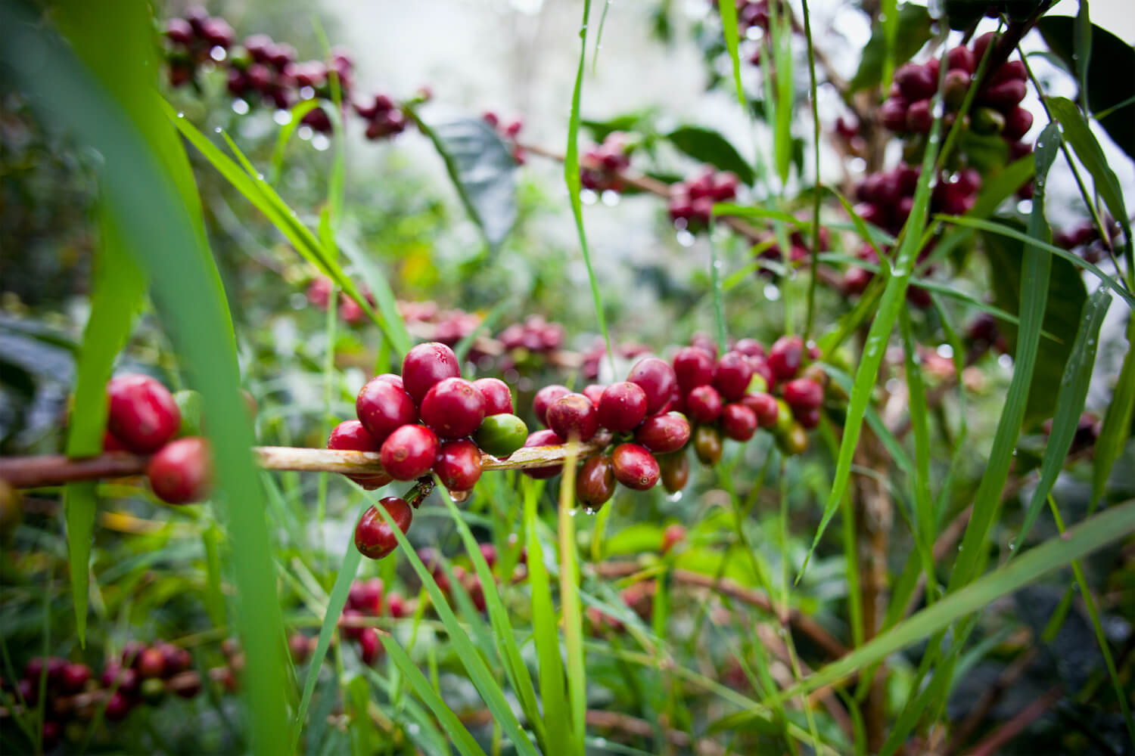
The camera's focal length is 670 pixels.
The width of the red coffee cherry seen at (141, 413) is 1.4 cm.
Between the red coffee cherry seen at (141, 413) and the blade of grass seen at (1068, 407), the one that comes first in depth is the red coffee cherry.
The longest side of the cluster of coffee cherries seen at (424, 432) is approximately 5.2 cm.
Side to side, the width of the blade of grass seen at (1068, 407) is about 0.7 cm.
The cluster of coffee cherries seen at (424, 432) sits 16.0 cm from the camera.
